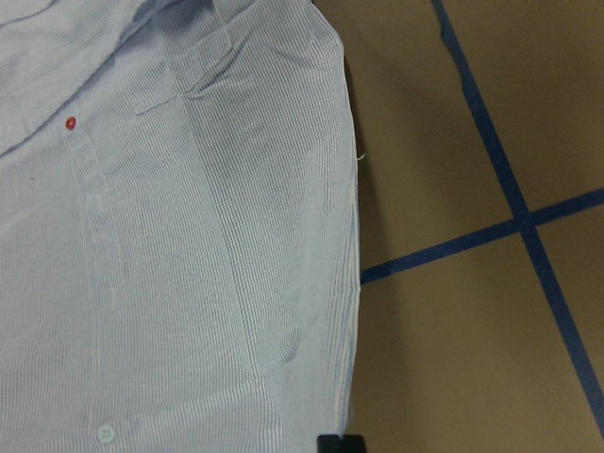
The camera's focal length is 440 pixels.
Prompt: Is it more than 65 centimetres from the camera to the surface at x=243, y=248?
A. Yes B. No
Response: B

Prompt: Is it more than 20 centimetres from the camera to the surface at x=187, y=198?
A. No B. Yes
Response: B

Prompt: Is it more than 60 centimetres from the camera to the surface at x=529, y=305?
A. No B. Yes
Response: A

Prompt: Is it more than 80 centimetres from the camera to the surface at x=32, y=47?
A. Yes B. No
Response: B

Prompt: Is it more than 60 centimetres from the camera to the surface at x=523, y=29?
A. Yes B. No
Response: B

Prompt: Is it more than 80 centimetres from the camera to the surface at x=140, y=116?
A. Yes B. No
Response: B

